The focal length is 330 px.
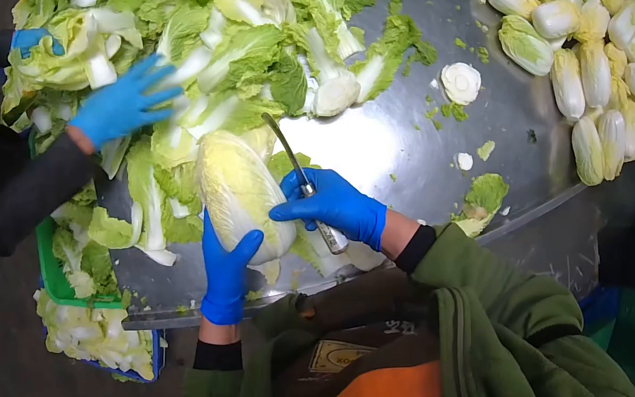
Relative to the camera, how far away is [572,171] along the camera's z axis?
0.705 metres

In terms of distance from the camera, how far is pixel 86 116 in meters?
0.414

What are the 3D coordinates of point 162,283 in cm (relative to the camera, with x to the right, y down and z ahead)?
(-30.5, 18.3, 59.6)

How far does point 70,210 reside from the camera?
754 millimetres

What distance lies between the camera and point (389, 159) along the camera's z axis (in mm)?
637

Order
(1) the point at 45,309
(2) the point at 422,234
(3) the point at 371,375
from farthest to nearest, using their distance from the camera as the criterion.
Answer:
(1) the point at 45,309, (2) the point at 422,234, (3) the point at 371,375

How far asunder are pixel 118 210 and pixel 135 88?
273 millimetres

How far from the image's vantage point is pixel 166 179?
0.541 meters

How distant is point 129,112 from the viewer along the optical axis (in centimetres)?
44.7

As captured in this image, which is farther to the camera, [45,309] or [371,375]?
[45,309]

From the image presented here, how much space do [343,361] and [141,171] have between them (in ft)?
1.676

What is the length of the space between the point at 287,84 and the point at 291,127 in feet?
0.278

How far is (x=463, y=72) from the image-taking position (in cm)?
63.6

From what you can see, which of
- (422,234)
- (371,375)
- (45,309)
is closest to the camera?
(371,375)

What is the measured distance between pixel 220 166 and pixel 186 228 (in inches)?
11.88

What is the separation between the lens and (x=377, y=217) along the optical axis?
371 mm

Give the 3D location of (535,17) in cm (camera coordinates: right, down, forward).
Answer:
(57.0, -40.6, 58.4)

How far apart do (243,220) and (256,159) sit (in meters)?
0.072

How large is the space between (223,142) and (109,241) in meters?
0.414

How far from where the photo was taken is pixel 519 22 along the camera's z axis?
0.599 meters

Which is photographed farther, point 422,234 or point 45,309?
point 45,309

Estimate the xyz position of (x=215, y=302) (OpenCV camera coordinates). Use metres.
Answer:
(-0.125, 0.136, 0.389)
